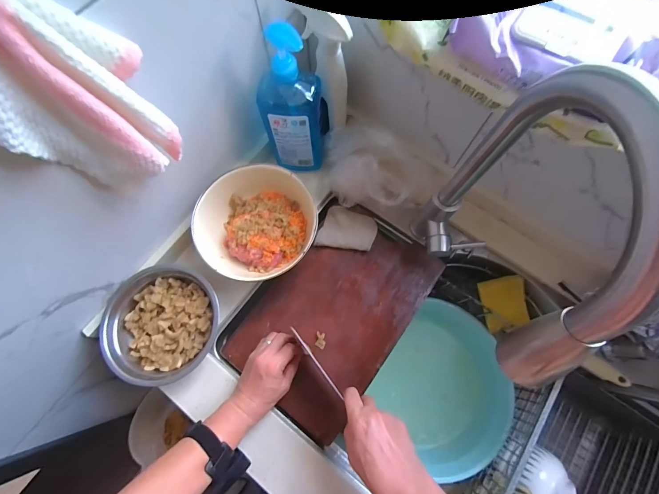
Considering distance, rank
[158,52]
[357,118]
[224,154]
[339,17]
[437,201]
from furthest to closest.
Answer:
[357,118], [224,154], [437,201], [339,17], [158,52]

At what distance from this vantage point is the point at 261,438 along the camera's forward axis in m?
0.461

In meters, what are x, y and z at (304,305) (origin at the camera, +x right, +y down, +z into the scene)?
(-0.045, 0.107, 0.543)

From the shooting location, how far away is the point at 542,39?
11.73 inches

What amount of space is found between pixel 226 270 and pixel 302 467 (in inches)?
12.69

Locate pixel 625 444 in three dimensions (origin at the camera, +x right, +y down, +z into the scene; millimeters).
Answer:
(569, 381, 578)

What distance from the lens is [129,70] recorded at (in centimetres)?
29.3

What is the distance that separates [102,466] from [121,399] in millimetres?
193

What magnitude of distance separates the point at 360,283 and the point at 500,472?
0.401 m

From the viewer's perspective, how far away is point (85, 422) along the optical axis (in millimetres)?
652

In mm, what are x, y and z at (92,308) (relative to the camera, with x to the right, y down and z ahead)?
(-375, 98, 471)

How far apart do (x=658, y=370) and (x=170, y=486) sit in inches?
30.26

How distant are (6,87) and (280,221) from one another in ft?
1.122

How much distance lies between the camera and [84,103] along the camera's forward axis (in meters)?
0.258

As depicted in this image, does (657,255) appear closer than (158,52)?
Yes

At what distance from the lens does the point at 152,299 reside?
498 mm

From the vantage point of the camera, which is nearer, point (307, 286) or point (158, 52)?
point (158, 52)

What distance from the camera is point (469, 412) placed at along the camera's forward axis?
62.7 centimetres

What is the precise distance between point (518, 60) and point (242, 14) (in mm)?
337

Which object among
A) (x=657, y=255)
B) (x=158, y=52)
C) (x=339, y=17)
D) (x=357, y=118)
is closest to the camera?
(x=657, y=255)

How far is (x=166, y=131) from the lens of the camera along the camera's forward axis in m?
0.329

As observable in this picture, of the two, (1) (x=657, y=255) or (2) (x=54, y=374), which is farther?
(2) (x=54, y=374)

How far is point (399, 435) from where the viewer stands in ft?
1.210
